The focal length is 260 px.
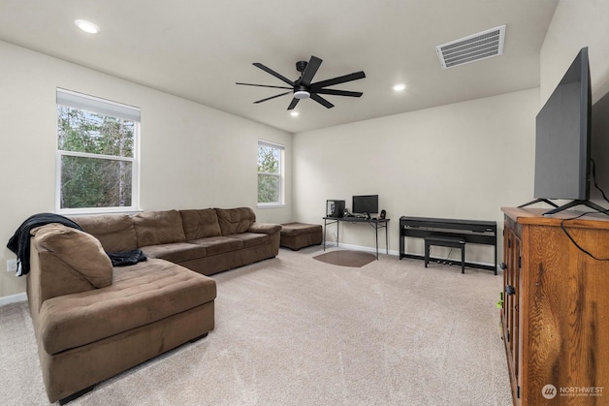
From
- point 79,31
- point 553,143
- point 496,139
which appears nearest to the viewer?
point 553,143

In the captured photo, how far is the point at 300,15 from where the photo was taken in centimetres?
226

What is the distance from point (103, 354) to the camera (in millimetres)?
1577

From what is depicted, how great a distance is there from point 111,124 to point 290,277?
318cm

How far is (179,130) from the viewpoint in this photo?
423 cm

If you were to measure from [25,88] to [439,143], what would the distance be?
18.4 feet

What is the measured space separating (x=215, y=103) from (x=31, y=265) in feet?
10.8

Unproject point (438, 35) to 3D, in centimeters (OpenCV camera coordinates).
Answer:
(129, -162, 254)

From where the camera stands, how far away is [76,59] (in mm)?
3024

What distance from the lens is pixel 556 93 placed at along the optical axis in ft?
4.91

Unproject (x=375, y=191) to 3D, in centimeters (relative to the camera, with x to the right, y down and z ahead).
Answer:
(143, -23, 529)

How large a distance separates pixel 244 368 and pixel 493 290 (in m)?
3.00

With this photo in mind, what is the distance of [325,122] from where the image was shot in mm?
5574

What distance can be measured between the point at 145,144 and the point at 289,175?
332 centimetres

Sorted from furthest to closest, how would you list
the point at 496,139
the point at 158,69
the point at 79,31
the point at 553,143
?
the point at 496,139 > the point at 158,69 > the point at 79,31 > the point at 553,143

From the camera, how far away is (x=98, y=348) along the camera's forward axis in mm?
1558

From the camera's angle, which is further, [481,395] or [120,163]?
[120,163]

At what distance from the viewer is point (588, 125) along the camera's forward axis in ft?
3.69

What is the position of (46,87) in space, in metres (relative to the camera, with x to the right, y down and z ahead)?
(-2.89, -1.29, 2.93)

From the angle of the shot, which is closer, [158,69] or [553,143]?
[553,143]

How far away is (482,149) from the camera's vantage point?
418 centimetres

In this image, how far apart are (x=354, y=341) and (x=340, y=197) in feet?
12.9

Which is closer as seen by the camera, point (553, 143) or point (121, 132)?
point (553, 143)
